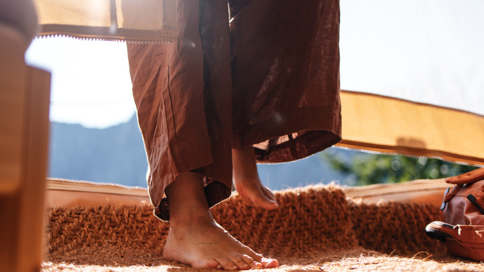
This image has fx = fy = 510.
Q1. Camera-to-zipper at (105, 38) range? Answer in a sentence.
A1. The camera is separated from the zipper at (105, 38) by 941 mm.

